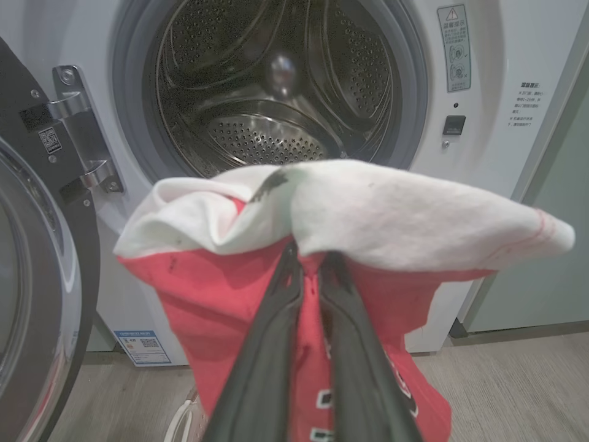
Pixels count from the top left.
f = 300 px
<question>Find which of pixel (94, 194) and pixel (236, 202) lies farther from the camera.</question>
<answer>pixel (94, 194)</answer>
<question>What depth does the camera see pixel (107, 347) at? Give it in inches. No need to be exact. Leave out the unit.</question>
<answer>23</answer>
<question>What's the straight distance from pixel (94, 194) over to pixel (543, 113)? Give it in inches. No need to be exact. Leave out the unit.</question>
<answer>20</answer>
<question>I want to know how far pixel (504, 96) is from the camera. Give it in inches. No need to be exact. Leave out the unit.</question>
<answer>11</answer>
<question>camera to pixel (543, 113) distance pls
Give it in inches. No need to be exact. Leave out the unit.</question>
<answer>12</answer>
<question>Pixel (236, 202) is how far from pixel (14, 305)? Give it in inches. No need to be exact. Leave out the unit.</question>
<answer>11</answer>
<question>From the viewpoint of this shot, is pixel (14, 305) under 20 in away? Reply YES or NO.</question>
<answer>YES</answer>
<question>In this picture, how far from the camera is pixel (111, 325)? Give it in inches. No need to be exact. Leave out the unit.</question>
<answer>21</answer>
